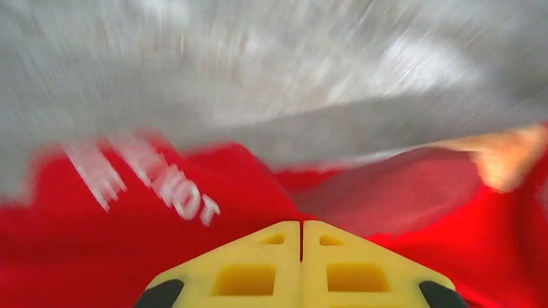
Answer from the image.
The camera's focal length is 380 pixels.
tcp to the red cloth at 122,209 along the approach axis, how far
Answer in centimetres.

The red cloth at 122,209 is 6.1 centimetres ahead.

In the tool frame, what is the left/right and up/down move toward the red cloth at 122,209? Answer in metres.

Shift 0.080 metres left and 0.044 metres down.

